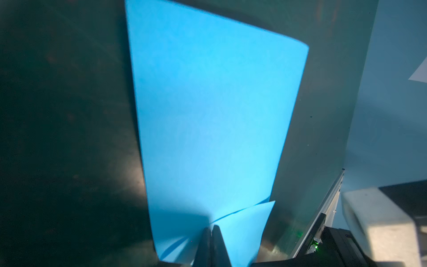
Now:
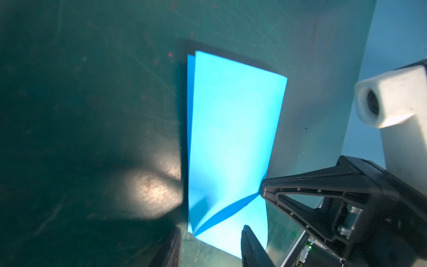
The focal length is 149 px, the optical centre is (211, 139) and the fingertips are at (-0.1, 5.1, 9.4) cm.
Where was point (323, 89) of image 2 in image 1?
[331, 71]
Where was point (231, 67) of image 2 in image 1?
[208, 23]
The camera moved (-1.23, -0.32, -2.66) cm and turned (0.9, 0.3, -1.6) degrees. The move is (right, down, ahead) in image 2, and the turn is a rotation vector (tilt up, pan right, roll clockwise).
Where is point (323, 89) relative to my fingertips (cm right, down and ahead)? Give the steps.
Same point in image 1: (331, 71)
Lens distortion: small, but non-square pixels can throw off triangulation
Depth by eye ≈ 21.8 cm
Right of the camera ≈ 16.4 cm
Down from the camera ≈ -6.9 cm
From the fingertips = (right, down, depth) − fingertips = (16.4, -6.9, 21.8) − (-0.1, 5.1, 9.4) = (16.5, -12.0, 12.4) cm
Between the fingers? no
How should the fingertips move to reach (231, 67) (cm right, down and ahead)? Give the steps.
Same point in image 1: (208, 23)
Lens distortion: small
Without the rotation = (208, 23) rotated by (-0.9, -0.3, 1.6) degrees = (210, 27)
Parallax in y = 27 − 67 = -40 px
Pixels from centre = 27 − 139 = -112 px
Depth = (focal length × move down − pixels from centre × move ahead) / parallax = (149 × (-0.32) − (-112) × (-2.66)) / (-40) = (-47.68 − 297.92) / (-40) = -345.6 / (-40) = 8.6 cm
Right of the camera ≈ 1.1 cm
Down from the camera ≈ -3.9 cm
From the fingertips = (right, down, depth) − fingertips = (1.1, -3.9, 8.6) − (-0.1, 5.1, 9.4) = (1.2, -9.0, -0.8) cm
Between the fingers? no
